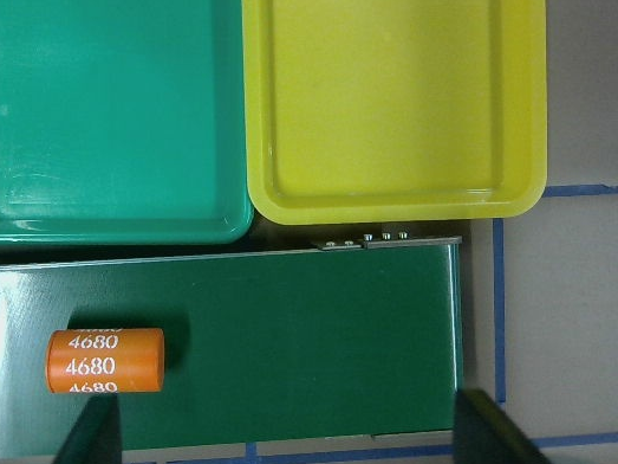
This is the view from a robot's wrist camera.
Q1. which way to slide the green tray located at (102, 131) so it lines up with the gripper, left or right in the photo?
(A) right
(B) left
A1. A

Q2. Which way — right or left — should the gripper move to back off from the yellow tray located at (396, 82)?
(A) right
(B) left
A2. B

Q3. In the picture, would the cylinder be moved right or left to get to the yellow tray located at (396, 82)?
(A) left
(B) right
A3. B

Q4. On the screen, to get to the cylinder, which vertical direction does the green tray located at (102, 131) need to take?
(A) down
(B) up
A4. A

